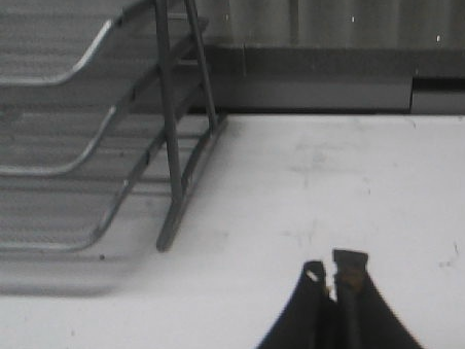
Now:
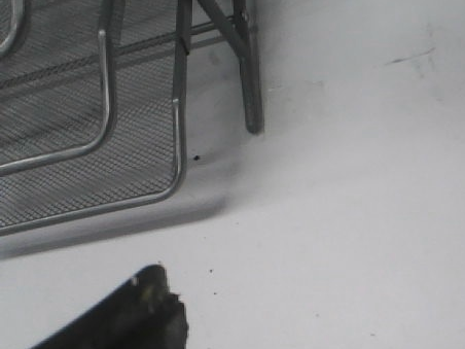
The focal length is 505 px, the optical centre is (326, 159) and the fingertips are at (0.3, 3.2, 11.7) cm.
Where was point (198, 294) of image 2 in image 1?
[51, 347]
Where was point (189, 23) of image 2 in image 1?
[148, 167]
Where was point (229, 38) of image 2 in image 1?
[174, 183]
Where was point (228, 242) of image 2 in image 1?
[100, 316]
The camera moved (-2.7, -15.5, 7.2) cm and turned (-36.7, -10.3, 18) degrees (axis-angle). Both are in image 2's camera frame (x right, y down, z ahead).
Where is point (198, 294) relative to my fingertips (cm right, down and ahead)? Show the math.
In image 1: (51, 347)
Lens distortion: small
Corrected for the turn = (51, 347) rotated by (36.7, 10.3, -18) degrees = (186, 69)
Parallax in y = 69 - 294 = -225 px
Pixels from centre = 69 - 159 = -90 px
Depth = (focal length * move down - pixels from centre * move ahead) / parallax = (505 * (-15.5) - (-90) * 7.2) / (-225) = (-7827.5 - (-648)) / (-225) = -7179.5 / (-225) = 31.9 cm
Right of the camera = (x - centre x) * depth / focal length = (198 - 326) * 31.9 / 505 = -8.1 cm
Down from the camera = (y - centre y) * depth / focal length = (294 - 159) * 31.9 / 505 = 8.5 cm
Offset = (right, down, depth) - fingertips = (-8.1, 8.5, 31.9) - (0.3, 3.2, 11.7) = (-8.4, 5.3, 20.2) cm
Is that point where the fingertips would close? no
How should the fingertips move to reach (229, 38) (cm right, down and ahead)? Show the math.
In image 1: (174, 183)
Lens distortion: small
Corrected for the turn = (174, 183) rotated by (36.7, 10.3, -18) degrees = (214, -127)
Parallax in y = -127 - 38 = -165 px
Pixels from centre = -127 - 159 = -286 px
Depth = (focal length * move down - pixels from centre * move ahead) / parallax = (505 * (-15.5) - (-286) * 7.2) / (-165) = (-7827.5 - (-2059.2)) / (-165) = -5768.3 / (-165) = 35.0 cm
Right of the camera = (x - centre x) * depth / focal length = (229 - 326) * 35.0 / 505 = -6.7 cm
Down from the camera = (y - centre y) * depth / focal length = (38 - 159) * 35.0 / 505 = -8.4 cm
Offset = (right, down, depth) - fingertips = (-6.7, -8.4, 35.0) - (0.3, 3.2, 11.7) = (-7.0, -11.6, 23.3) cm
Is that point where the fingertips would close? no
